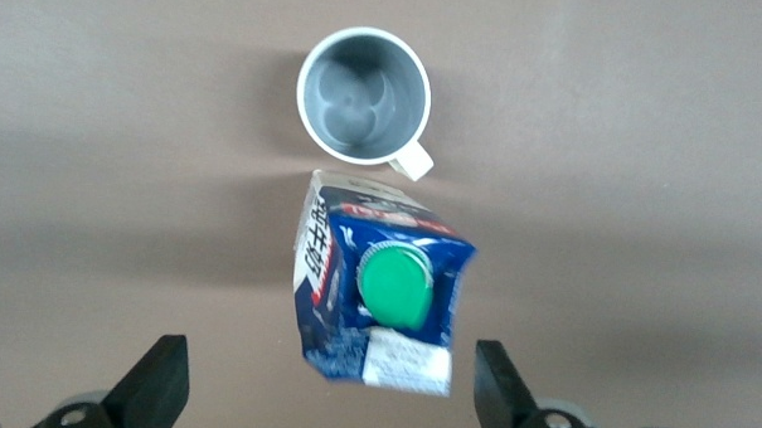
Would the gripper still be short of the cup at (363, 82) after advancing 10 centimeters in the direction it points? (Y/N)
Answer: Y
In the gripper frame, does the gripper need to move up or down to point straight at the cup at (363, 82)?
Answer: It's up.
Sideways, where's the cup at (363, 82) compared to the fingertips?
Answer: Looks like 10 millimeters to the right.
